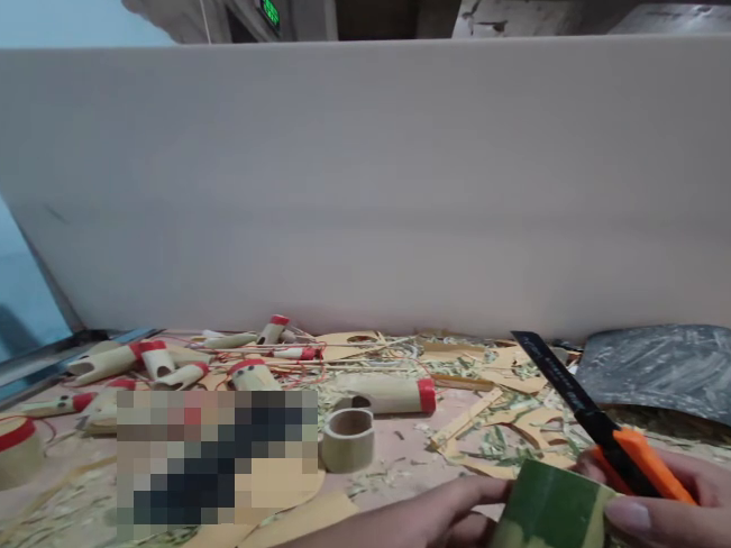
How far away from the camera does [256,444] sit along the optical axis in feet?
1.062

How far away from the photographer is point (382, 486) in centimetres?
25.6

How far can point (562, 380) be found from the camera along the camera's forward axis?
18.4 cm

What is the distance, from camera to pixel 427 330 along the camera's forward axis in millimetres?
570

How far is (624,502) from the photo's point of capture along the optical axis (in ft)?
0.424

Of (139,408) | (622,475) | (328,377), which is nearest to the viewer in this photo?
(622,475)

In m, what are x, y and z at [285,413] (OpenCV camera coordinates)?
(-0.084, 0.196, 0.364)

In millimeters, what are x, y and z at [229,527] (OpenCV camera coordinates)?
(-94, 232, 230)

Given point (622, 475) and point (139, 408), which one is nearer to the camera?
point (622, 475)

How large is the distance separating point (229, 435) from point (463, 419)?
0.232 metres

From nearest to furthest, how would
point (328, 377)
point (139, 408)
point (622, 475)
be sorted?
point (622, 475)
point (139, 408)
point (328, 377)

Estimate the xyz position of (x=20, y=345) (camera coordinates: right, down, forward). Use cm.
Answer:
(-62.5, 18.3, 73.8)

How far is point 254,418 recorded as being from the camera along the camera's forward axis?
14.21 inches

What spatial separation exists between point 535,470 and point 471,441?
162 millimetres

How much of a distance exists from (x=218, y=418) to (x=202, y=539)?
0.495 ft

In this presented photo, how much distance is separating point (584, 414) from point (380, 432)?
0.218 metres

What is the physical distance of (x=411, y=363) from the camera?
0.473 metres

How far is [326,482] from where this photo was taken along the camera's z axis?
0.266m

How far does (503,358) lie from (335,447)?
280 millimetres

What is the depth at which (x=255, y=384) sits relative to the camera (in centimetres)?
40.4

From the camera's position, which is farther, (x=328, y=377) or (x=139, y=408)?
(x=328, y=377)

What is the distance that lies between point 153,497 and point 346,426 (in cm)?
15.5
